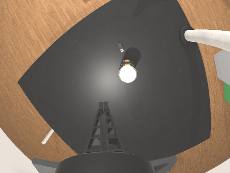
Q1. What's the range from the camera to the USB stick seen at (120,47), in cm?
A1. 48.2 cm

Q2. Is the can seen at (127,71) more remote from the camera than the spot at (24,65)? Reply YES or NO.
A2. NO

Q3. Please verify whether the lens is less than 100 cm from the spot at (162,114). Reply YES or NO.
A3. YES

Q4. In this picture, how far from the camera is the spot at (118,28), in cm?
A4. 46.0 cm

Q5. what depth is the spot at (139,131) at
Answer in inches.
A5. 26.1 in

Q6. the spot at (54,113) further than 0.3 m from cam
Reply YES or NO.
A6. YES

